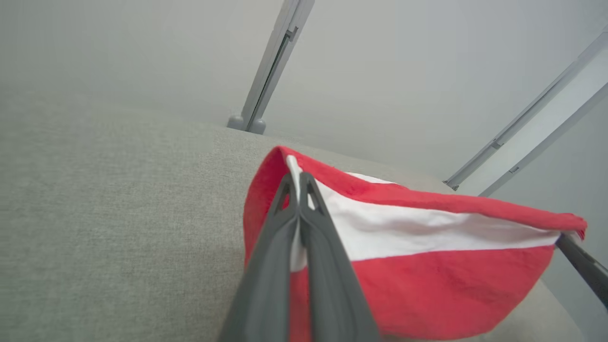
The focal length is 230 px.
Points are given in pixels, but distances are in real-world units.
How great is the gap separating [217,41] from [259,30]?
95 mm

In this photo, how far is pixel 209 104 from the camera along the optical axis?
58.3cm

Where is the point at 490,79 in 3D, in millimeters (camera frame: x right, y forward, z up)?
(669, 811, 311)

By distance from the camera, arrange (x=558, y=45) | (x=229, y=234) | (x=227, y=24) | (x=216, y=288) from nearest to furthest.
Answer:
(x=216, y=288)
(x=229, y=234)
(x=227, y=24)
(x=558, y=45)

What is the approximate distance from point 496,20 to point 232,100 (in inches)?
31.91

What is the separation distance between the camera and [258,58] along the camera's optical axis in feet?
1.806

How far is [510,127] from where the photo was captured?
3.337 feet

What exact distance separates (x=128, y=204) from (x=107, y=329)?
3.58 inches

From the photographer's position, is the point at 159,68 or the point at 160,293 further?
the point at 159,68

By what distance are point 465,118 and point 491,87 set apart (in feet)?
0.448

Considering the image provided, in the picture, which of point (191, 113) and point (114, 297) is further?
point (191, 113)

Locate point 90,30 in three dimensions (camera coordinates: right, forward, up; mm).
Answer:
(-409, 421, 259)

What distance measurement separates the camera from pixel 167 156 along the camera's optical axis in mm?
243

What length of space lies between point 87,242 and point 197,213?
0.076 metres

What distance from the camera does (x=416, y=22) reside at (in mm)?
614

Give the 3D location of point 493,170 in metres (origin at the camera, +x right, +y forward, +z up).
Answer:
(0.903, 1.090, -0.025)

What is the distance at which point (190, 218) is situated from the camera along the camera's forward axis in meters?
0.201

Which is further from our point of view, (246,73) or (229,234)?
(246,73)

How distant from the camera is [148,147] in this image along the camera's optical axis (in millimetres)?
243

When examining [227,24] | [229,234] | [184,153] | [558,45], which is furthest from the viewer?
[558,45]

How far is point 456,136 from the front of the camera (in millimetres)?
964

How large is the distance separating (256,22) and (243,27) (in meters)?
0.029

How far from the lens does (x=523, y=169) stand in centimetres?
101.4
